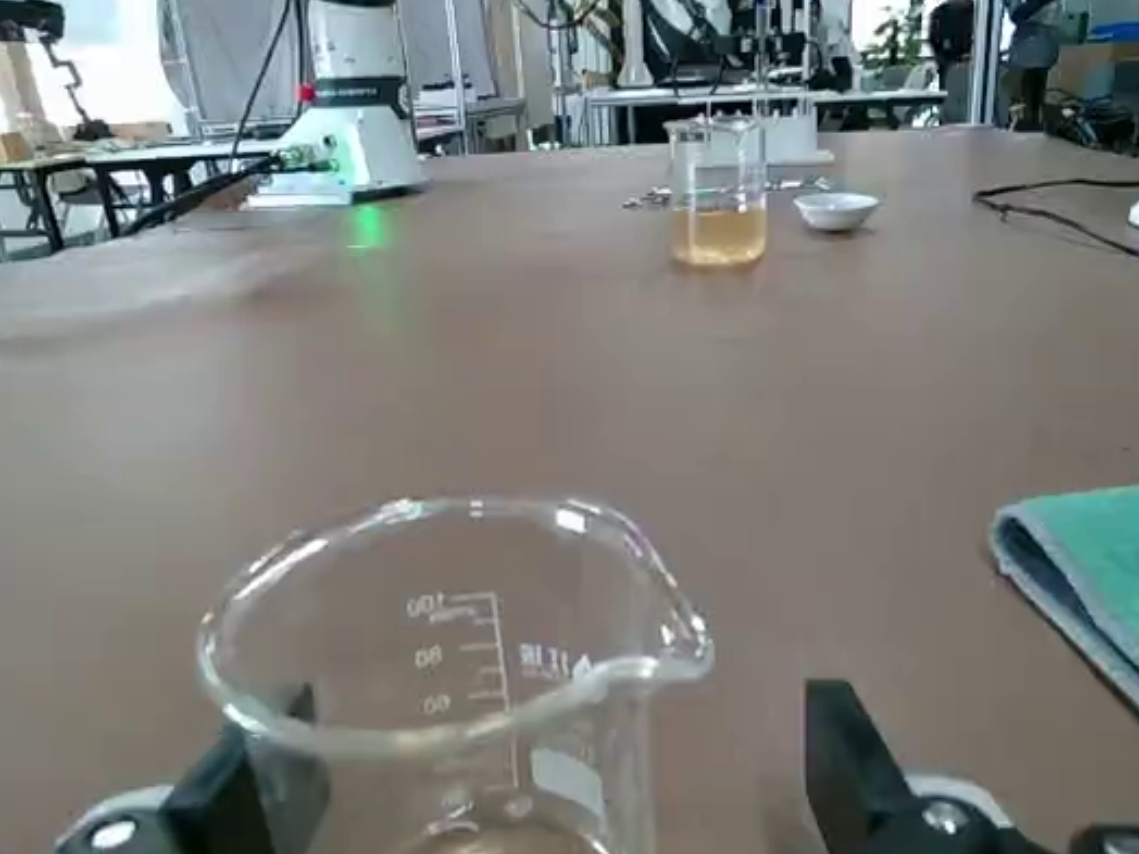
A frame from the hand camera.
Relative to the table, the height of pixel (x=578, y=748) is 1 inch.
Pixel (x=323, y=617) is 2 inches above the table.
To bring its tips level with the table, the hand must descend 1 inch.
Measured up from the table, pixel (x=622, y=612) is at 2 inches.
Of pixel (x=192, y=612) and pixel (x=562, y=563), pixel (x=192, y=612) is lower.
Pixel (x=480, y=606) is 2 inches above the table.
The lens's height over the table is 5 inches.
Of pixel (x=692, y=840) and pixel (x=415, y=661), pixel (x=415, y=661) is higher.
